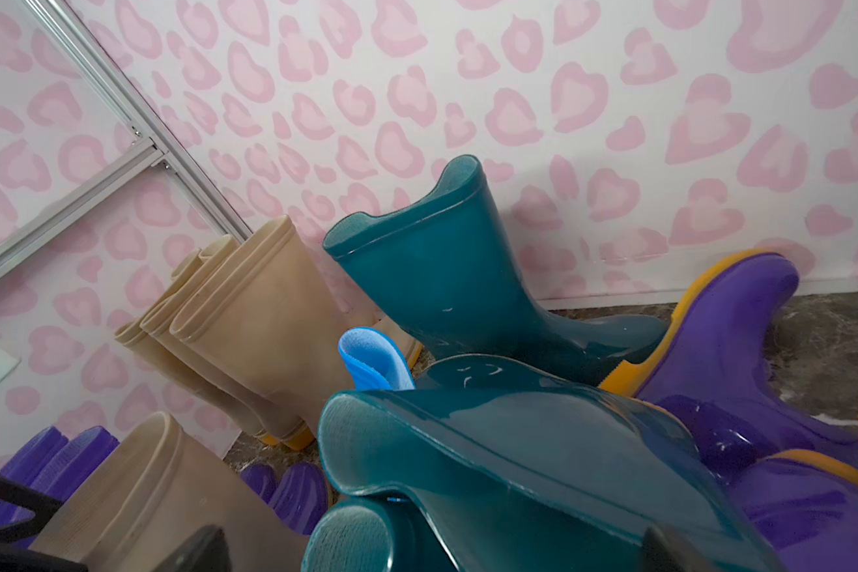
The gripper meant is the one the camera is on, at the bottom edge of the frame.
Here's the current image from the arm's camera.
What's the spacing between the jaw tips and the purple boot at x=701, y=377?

0.343m

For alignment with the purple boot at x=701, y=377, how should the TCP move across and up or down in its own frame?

0.220m right / 0.125m down

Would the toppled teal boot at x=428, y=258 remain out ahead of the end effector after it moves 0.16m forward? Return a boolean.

True

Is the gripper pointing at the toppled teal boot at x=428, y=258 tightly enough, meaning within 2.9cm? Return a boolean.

False

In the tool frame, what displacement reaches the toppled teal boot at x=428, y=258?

0.004m left / 0.051m down / 0.290m forward

